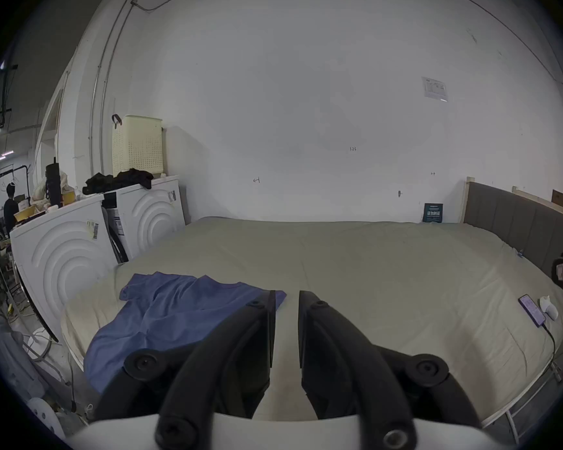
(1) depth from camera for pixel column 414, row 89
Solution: Around 783 millimetres.
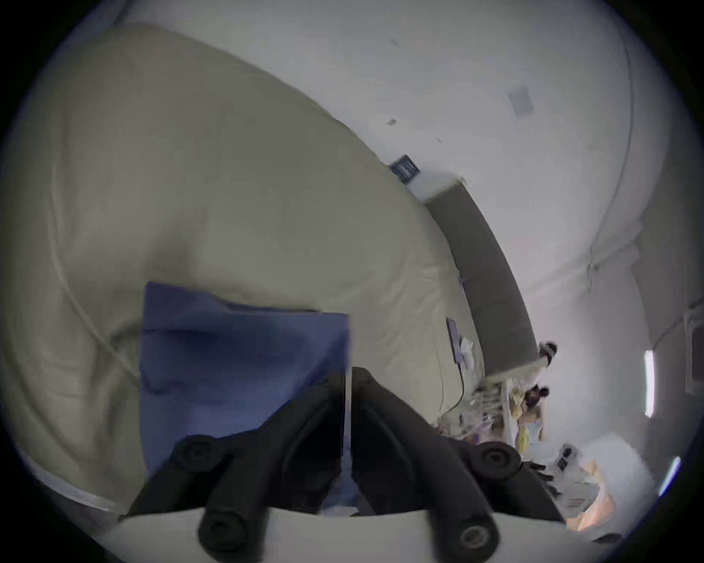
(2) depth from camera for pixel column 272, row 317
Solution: Around 199 millimetres.
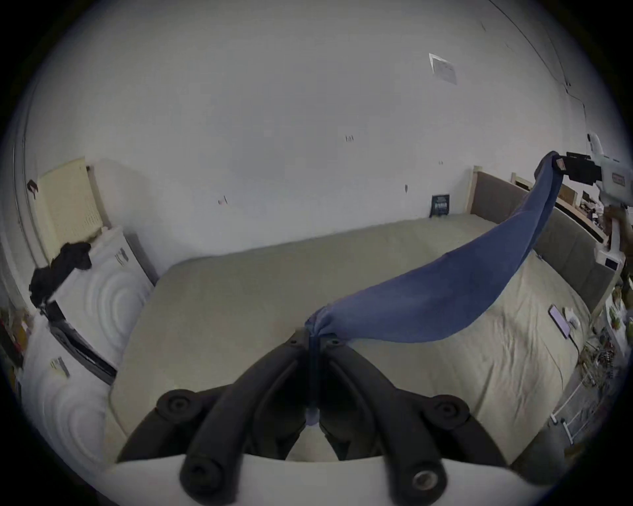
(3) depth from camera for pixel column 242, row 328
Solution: Around 500 millimetres.
